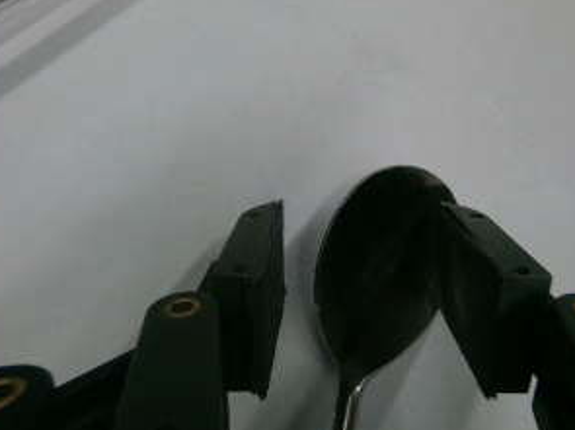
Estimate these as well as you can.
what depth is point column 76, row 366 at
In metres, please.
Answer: approximately 0.107 metres
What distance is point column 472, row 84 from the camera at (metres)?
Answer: approximately 0.141 metres
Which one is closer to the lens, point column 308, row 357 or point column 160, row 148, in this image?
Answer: point column 308, row 357
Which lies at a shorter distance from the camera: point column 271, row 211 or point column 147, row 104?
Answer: point column 271, row 211
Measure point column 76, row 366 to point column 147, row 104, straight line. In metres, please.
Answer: approximately 0.078 metres
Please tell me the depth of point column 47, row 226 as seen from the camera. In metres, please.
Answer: approximately 0.120 metres
